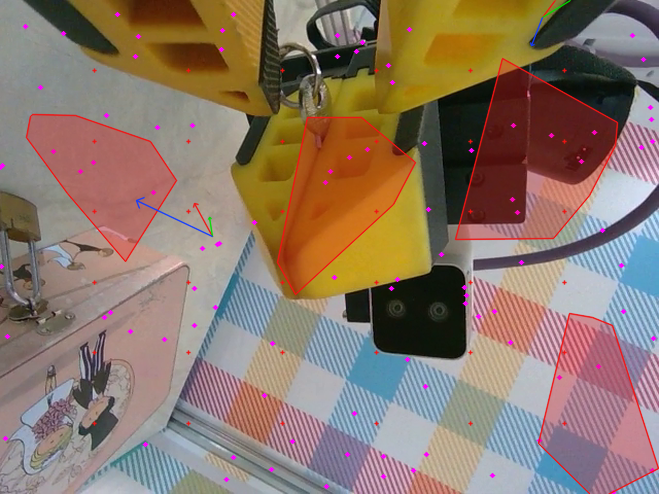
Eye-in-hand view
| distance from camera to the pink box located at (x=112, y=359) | 298 millimeters |
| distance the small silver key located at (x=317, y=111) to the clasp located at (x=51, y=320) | 233 millimeters |
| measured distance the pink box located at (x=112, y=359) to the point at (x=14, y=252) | 103 millimeters |
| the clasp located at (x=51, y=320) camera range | 243 millimeters |
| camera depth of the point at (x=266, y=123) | 113 millimeters |
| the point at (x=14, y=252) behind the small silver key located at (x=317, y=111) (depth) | 182 millimeters |
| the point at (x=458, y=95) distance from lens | 133 millimeters |
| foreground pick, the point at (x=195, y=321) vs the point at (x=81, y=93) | the point at (x=81, y=93) |
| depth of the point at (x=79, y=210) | 322 millimeters |
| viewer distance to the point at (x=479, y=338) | 695 millimeters |
